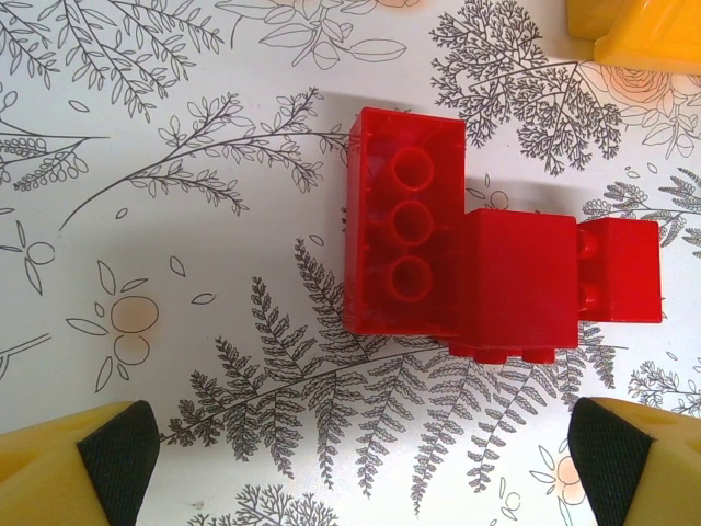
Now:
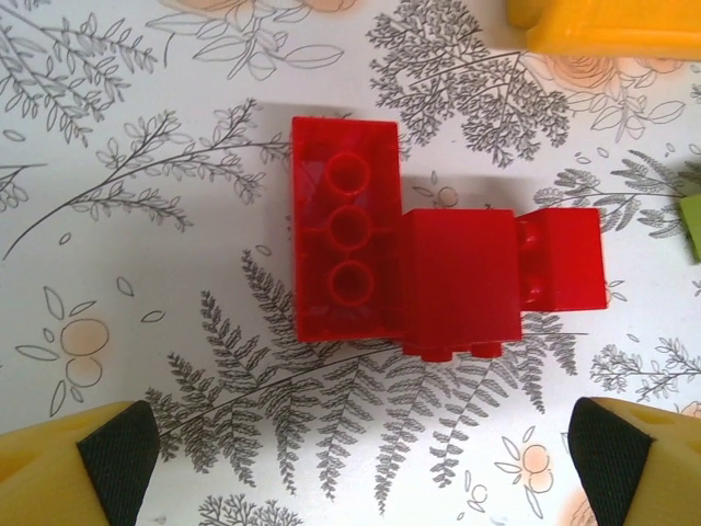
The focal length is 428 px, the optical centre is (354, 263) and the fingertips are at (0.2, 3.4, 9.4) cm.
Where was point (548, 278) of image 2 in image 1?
[604, 288]
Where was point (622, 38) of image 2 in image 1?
[688, 56]
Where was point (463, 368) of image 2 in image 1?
[505, 374]
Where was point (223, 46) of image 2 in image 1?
[290, 33]
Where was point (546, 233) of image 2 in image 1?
[605, 243]
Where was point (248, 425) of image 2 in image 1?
[290, 416]
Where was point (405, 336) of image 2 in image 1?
[460, 336]
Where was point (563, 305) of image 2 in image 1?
[618, 316]
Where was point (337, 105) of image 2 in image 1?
[398, 101]
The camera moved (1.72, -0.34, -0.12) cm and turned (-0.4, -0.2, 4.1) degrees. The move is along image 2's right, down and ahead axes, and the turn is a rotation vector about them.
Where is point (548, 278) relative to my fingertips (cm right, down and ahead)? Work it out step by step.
Same point in image 1: (604, 288)
Lens distortion: small
With the camera's turn undone = (604, 288) rotated by (0.4, 0.2, -4.1) degrees = (607, 267)
Disparity in x = 607 - 548 = 59 px
Pixels from centre = 607 - 354 = 253 px
Depth = (focal length * move right - pixels from centre * move ahead) / disparity = (428 * 1.72 - 253 * (-0.12)) / 59 = (736.16 - (-30.36)) / 59 = 766.52 / 59 = 13.0 cm
Right of the camera = (x - centre x) * depth / focal length = (548 - 354) * 13.0 / 428 = 5.9 cm
Down from the camera = (y - centre y) * depth / focal length = (278 - 263) * 13.0 / 428 = 0.5 cm
Offset = (right, down, depth) - fingertips = (5.9, 0.5, 13.0) - (0.2, 3.4, 9.4) = (5.7, -2.9, 3.6) cm
Would closing now pinch that exact spot? no
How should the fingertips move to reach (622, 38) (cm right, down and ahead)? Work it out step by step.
Same point in image 1: (688, 56)
Lens distortion: small
With the camera's turn undone = (688, 56) rotated by (0.4, 0.2, -4.1) degrees = (676, 28)
Disparity in x = 676 - 622 = 54 px
Pixels from centre = 676 - 354 = 322 px
Depth = (focal length * move right - pixels from centre * move ahead) / disparity = (428 * 1.72 - 322 * (-0.12)) / 54 = (736.16 - (-38.64)) / 54 = 774.8 / 54 = 14.3 cm
Right of the camera ~ 9.1 cm
Down from the camera ~ -7.6 cm
Offset = (right, down, depth) - fingertips = (9.1, -7.6, 14.3) - (0.2, 3.4, 9.4) = (8.9, -11.0, 4.9) cm
Would closing now pinch that exact spot? no
